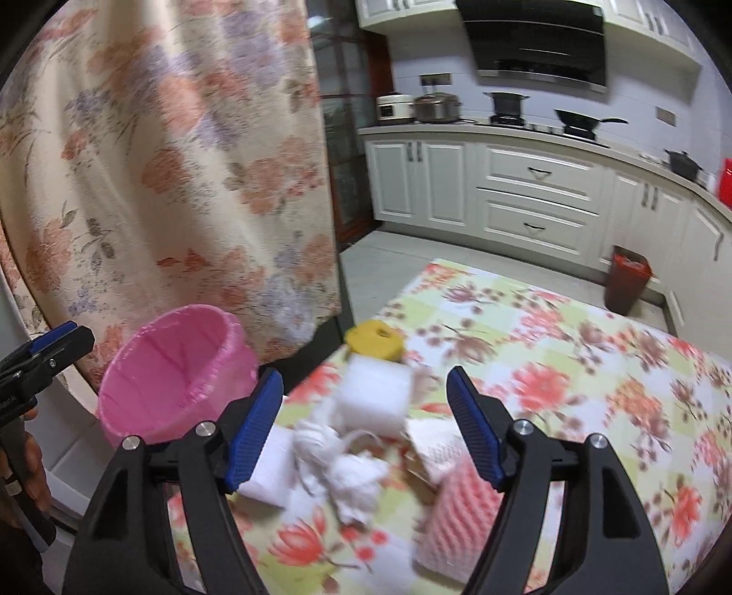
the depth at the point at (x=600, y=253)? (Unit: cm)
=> 113.1 centimetres
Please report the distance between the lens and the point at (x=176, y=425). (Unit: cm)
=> 21.0 centimetres
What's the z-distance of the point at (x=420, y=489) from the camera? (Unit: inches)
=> 8.3 inches
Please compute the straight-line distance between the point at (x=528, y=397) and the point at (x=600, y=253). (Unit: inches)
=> 57.5 inches
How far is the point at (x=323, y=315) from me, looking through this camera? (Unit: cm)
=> 70.1 centimetres
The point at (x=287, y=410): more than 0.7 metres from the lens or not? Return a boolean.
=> false
